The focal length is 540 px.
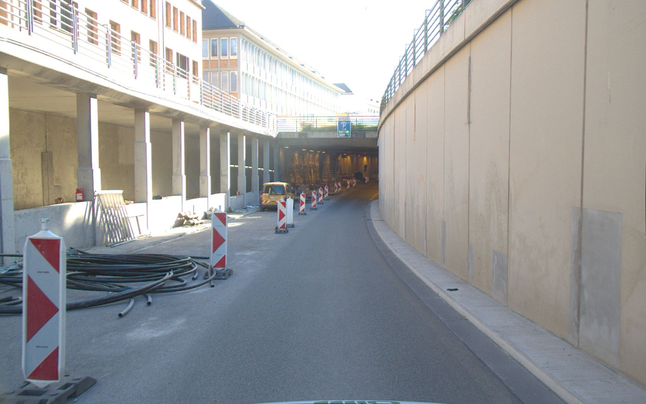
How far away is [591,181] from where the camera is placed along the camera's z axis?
16.9 feet

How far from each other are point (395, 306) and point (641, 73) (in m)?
4.50

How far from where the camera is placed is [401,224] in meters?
18.9

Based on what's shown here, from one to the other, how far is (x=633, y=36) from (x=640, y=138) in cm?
81

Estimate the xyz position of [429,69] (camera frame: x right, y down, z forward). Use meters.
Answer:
(2.32, -2.83, 12.50)

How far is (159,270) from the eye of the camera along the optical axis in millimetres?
9866

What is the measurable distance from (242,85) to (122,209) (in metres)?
52.3

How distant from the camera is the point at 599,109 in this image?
5000mm

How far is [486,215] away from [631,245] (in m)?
3.89

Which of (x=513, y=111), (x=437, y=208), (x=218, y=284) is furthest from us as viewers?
(x=437, y=208)

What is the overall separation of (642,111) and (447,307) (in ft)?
13.6

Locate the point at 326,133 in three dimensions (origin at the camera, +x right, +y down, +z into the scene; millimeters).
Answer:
(-116, -5217, 45259)

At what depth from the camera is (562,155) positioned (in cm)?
566

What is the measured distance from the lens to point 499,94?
770 centimetres

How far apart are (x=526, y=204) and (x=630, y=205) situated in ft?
7.31

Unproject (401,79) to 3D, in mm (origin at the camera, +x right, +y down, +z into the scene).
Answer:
(2641, -4053, 19448)

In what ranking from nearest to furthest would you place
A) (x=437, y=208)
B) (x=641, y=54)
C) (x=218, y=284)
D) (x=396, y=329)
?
(x=641, y=54) < (x=396, y=329) < (x=218, y=284) < (x=437, y=208)

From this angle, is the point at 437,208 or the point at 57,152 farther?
the point at 57,152

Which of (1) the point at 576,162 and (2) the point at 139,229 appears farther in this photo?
(2) the point at 139,229

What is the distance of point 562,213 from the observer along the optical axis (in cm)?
572

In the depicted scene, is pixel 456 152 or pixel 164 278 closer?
pixel 164 278

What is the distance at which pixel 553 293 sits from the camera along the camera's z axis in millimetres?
5968

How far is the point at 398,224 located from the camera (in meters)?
20.2
